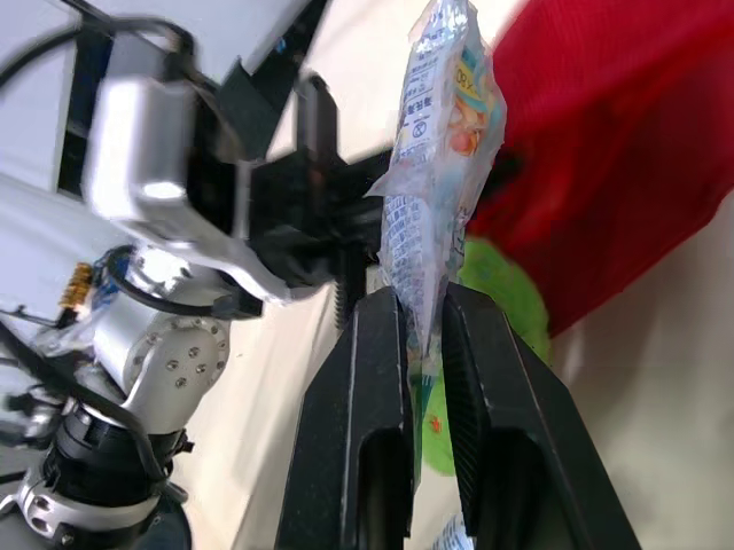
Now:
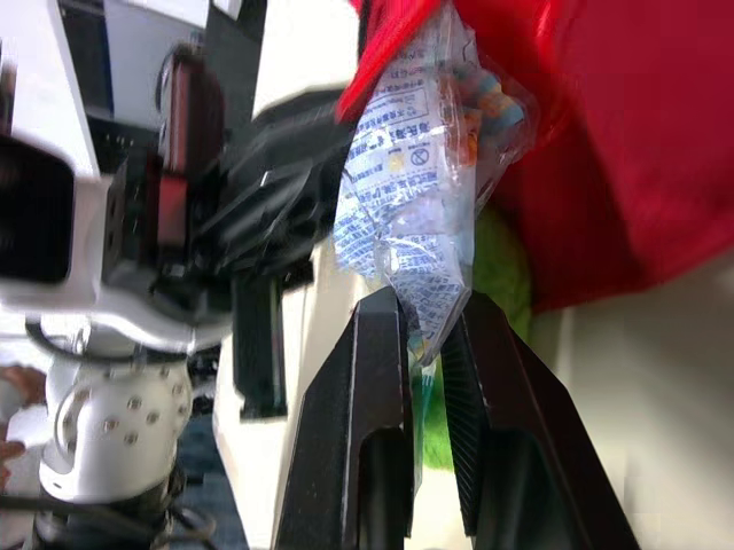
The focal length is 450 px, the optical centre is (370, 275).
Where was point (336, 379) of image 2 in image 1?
on the gripper
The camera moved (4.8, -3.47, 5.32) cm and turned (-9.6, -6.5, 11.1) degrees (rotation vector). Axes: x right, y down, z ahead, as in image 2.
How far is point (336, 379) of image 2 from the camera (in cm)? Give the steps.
In image 1: it moves with the camera, so can't triangulate
Estimated depth ≈ 6.5 cm
